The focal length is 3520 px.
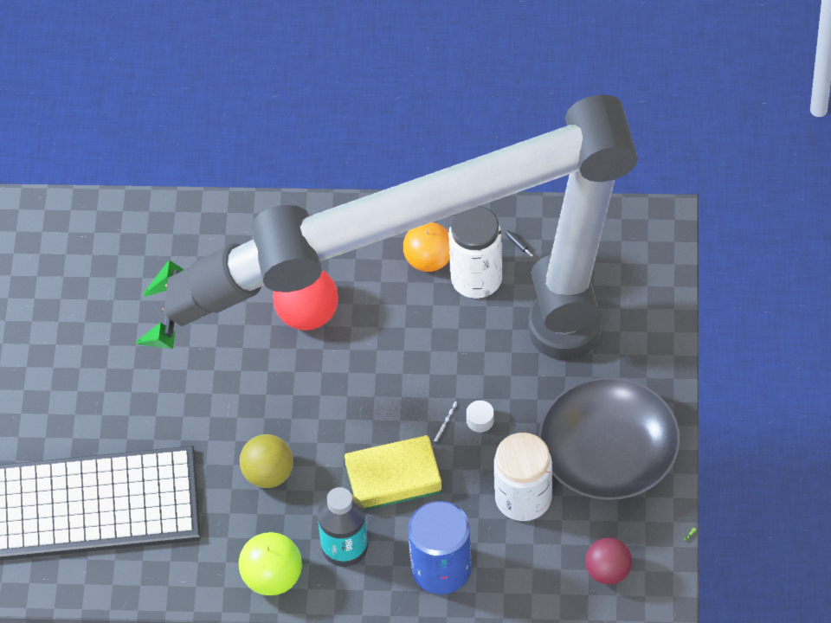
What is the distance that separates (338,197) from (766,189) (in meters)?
1.248

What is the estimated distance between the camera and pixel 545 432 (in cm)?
437.6

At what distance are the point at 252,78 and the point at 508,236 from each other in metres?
1.346

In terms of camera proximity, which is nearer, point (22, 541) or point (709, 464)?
point (22, 541)

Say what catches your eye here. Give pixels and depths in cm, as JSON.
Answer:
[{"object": "bottle", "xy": [342, 528], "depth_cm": 424.2}, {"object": "jar", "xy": [475, 252], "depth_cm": 442.3}]

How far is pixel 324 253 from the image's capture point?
161.37 inches

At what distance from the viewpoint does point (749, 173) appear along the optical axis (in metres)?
5.678

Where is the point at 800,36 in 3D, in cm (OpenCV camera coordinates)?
(63.6, -45.5, 581.8)

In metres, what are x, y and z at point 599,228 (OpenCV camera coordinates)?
(0.223, -0.101, 4.256)

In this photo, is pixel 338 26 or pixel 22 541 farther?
pixel 338 26

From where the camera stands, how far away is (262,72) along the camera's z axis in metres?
5.818

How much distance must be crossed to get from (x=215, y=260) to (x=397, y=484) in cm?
40.0

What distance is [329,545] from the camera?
168.55 inches

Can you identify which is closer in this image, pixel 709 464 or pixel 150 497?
pixel 150 497

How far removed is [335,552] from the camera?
14.072ft

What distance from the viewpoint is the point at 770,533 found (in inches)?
209.87

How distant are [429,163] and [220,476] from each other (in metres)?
1.417

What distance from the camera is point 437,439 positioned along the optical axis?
440.4 centimetres
